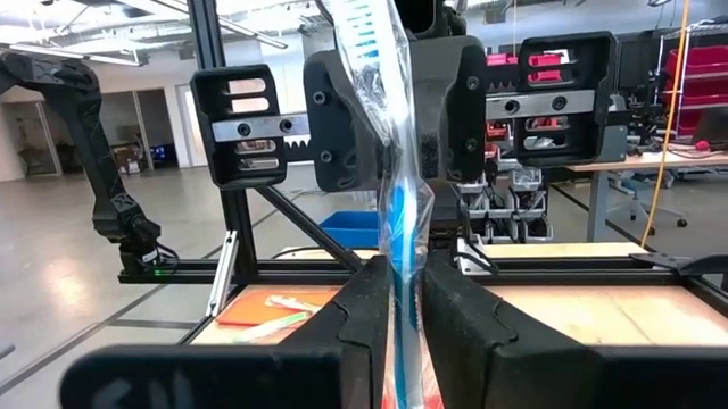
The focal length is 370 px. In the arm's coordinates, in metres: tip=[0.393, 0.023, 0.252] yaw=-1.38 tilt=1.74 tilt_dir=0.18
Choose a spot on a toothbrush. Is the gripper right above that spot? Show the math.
Toothbrush: at (388, 103)
Where the gripper would land: (400, 269)
Error right in the image: about -0.001 m
Error up in the image: about 0.003 m
Image right, in the arm's axes = (cos(yaw), sin(yaw)) = (cos(-1.38), sin(-1.38)) = (0.190, -0.982)
Image up, in the arm's axes = (-sin(yaw), cos(yaw)) = (0.982, 0.190)
Move = error right * image right + error up * image up = -0.001 * (0.190, -0.982) + 0.003 * (0.982, 0.190) = (0.003, 0.002) m
Goal = tip + move = (0.393, 0.023) + (0.003, 0.002) = (0.396, 0.025) m
Length of the move = sqrt(0.003^2 + 0.002^2) = 0.004 m
Lined up (within 0.02 m)? 0.004 < 0.02, so yes
